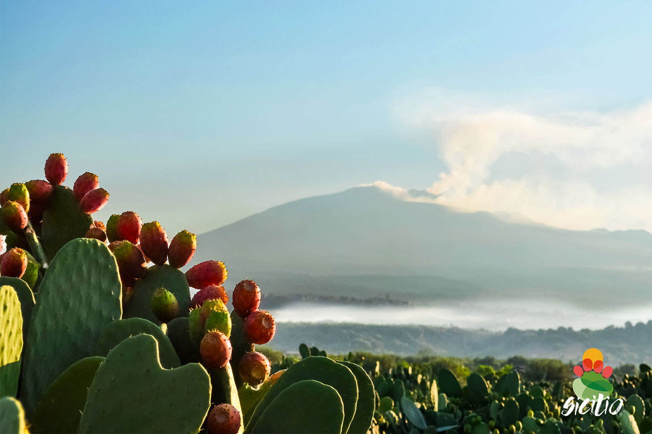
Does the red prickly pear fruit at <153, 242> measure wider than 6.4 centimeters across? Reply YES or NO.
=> NO
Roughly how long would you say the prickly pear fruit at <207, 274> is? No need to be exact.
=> 7 centimeters end to end.
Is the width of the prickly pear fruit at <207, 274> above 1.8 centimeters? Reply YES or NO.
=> YES
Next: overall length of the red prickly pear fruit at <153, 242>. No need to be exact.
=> around 8 centimeters
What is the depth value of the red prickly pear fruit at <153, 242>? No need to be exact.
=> Looks like 161 centimeters.
